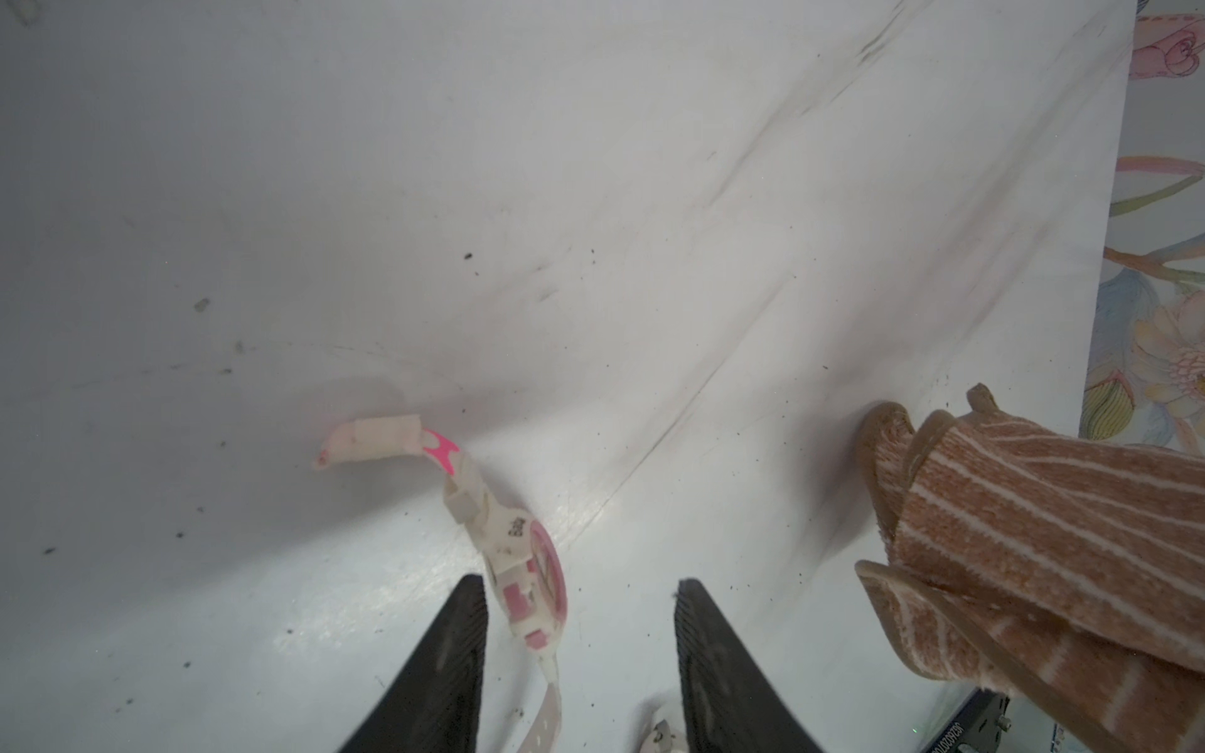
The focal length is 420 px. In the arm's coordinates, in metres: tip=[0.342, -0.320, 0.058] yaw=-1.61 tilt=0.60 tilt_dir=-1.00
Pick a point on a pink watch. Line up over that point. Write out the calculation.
Pink watch: pixel (531, 585)
Where the gripper would land: (528, 520)
Offset right in the picture ~ -0.009 m
Offset up in the picture ~ -0.002 m
Picture right, in the arm's axes = (cos(yaw), sin(yaw)) = (cos(-1.61), sin(-1.61)) = (-0.039, -0.999)
Picture up, in the arm's axes = (-sin(yaw), cos(yaw)) = (0.999, -0.039)
Move = offset right * picture right + offset up * picture up = -0.009 * (-0.039, -0.999) + (-0.002) * (0.999, -0.039) = (-0.002, 0.009) m
New position = tip + move = (0.342, -0.320) + (-0.002, 0.009) = (0.340, -0.311) m
Distance to move = sqrt((-0.002)**2 + 0.009**2) = 0.009 m
Lined up before moving (within 0.02 m)? 0.009 < 0.02, so yes
